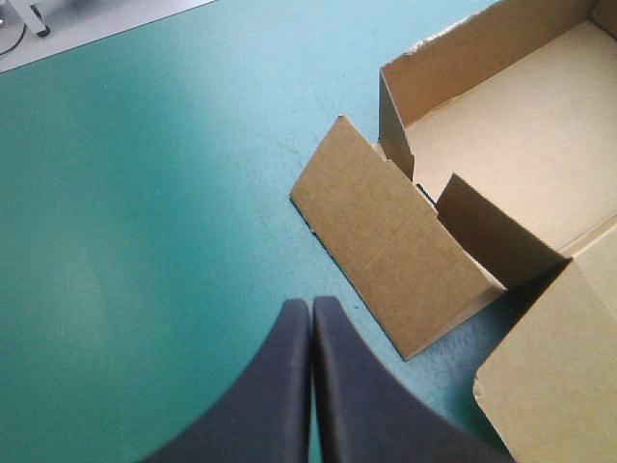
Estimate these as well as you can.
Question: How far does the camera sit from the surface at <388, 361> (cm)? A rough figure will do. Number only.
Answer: 37

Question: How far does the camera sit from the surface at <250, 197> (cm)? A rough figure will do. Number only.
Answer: 45

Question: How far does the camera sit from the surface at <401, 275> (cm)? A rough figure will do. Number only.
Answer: 36

